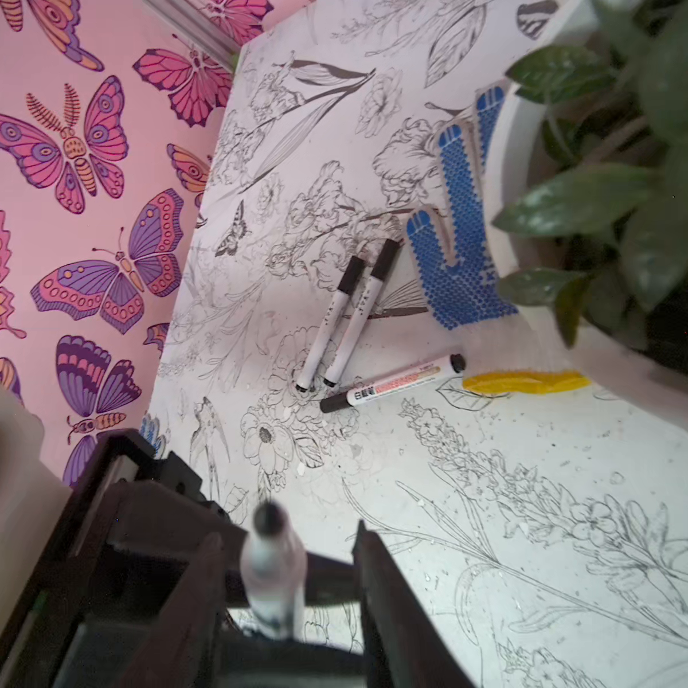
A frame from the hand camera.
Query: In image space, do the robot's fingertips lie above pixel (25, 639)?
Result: Yes.
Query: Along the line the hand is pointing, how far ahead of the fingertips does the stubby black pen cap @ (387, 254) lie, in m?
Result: The stubby black pen cap @ (387, 254) is 0.274 metres ahead.
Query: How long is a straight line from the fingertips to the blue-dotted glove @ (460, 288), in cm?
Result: The gap is 24.9 centimetres.
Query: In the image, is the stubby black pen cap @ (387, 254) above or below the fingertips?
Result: In the image, the stubby black pen cap @ (387, 254) is above the fingertips.
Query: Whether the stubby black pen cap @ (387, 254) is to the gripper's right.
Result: yes
